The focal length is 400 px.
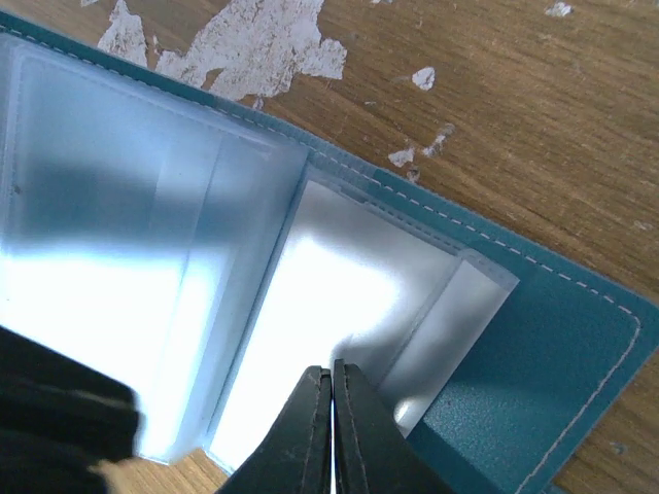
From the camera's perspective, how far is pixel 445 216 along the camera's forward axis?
8.2cm

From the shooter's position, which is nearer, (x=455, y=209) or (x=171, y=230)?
(x=455, y=209)

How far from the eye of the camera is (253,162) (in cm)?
8.9

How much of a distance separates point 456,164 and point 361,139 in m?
0.021

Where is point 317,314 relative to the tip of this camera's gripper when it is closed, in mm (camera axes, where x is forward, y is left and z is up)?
(1, 4, 17)

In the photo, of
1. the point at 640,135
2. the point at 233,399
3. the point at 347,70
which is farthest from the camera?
the point at 233,399

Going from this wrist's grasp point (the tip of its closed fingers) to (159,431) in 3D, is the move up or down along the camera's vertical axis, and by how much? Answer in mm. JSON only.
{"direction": "down", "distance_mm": 21}

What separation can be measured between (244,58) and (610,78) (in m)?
0.078

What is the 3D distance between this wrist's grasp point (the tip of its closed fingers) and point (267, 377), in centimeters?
2.3

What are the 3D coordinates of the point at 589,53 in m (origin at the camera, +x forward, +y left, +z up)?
(0.067, -0.044, 0.033)

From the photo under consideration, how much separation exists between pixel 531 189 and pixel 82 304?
0.126 m

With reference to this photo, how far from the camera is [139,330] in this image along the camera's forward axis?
0.386 feet

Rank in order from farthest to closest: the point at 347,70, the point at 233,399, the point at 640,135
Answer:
the point at 233,399 > the point at 347,70 > the point at 640,135

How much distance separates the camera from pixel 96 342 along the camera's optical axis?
12.3cm

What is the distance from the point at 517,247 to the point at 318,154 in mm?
47

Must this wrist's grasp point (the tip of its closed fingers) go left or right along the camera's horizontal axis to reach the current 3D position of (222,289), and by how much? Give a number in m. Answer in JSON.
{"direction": "left", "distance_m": 0.028}

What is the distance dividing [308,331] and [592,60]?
0.079 meters

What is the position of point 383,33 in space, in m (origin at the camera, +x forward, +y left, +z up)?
(0.083, -0.011, 0.045)

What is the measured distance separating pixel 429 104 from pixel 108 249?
3.69 inches

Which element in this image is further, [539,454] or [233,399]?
[233,399]

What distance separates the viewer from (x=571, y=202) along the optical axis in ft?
0.236

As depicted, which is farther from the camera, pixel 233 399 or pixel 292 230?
pixel 233 399

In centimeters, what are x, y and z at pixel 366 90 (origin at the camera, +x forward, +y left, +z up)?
(8.7, -0.8, 3.4)

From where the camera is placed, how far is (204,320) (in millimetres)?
108

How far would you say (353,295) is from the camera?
9.2 cm

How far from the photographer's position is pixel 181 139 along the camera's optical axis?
96mm

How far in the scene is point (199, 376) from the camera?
11.4 cm
